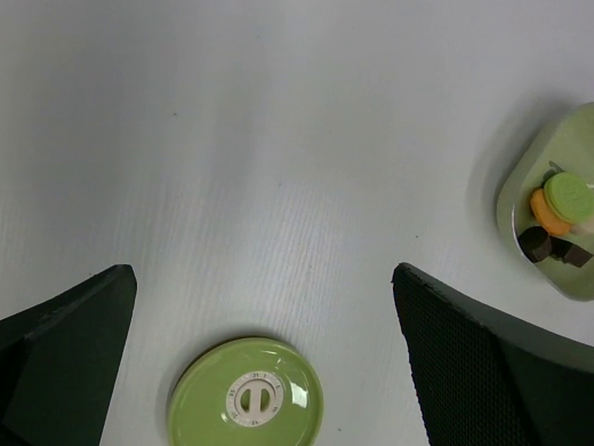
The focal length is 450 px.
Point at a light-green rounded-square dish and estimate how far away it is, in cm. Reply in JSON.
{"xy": [577, 145], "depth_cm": 38.1}
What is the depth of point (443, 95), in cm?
34.7
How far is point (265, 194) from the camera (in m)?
0.315
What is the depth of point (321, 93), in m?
0.317
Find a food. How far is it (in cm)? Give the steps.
Location: (556, 228)
Endpoints: (532, 195), (562, 234)
Apparent span = √((562 - 532)² + (234 - 195)²) = 49 px
True span ≈ 4.0 cm
Distance = focal length × true span / apparent span = 450 × 4.0 / 49 = 36.7 cm
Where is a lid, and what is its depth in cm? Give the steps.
Location: (245, 416)
Endpoints: (169, 414), (321, 414)
Apparent span = 321 - 169 = 152 px
True span ≈ 11.5 cm
Distance = focal length × true span / apparent span = 450 × 11.5 / 152 = 34.0 cm
